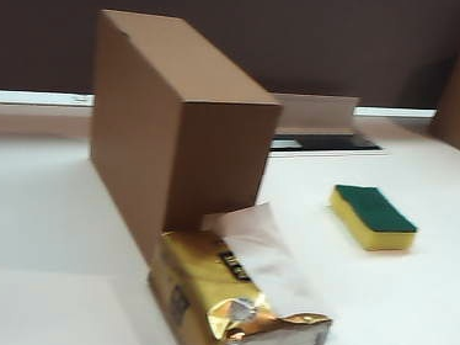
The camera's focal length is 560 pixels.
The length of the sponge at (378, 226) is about 118 millimeters.
